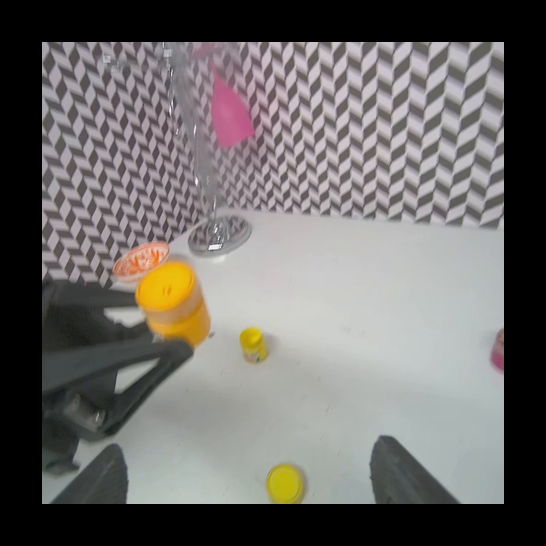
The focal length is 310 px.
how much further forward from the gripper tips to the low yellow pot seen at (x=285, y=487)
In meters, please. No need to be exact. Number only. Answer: 0.11
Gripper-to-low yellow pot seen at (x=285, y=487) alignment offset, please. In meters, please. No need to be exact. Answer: right: 0.05 and down: 0.19
